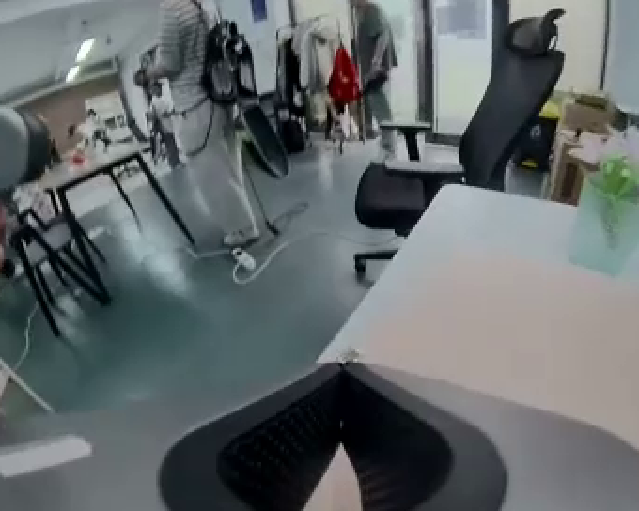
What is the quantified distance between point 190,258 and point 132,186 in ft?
7.07

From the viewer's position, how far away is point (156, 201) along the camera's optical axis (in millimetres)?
2542

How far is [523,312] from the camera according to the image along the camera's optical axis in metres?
0.21

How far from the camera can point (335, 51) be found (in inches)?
94.41

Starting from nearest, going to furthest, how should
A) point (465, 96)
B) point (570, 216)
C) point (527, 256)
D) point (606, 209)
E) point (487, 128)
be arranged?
point (606, 209) < point (527, 256) < point (570, 216) < point (487, 128) < point (465, 96)

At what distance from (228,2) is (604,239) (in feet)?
15.19

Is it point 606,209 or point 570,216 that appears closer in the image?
point 606,209

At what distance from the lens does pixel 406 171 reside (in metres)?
0.75

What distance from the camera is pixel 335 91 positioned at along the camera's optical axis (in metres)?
2.52

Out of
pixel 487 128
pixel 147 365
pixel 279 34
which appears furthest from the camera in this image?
pixel 279 34

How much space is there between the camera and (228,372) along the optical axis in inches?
42.17

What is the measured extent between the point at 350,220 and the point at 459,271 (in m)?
1.55

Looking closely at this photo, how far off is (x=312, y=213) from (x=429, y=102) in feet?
6.21

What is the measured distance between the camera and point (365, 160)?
2586mm

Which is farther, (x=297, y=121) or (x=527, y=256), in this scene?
(x=297, y=121)

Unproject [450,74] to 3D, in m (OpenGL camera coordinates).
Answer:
(1.282, 1.782, -2.282)

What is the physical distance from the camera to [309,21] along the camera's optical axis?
7.867ft

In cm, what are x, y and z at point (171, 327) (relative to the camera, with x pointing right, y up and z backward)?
(-70.7, -35.5, -128.7)

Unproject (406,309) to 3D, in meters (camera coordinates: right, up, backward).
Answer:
(0.077, -0.049, -0.245)

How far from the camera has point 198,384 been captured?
104.6cm

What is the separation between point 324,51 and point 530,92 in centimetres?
245.9

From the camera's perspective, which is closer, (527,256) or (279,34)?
(527,256)

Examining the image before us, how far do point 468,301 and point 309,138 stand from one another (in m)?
3.51
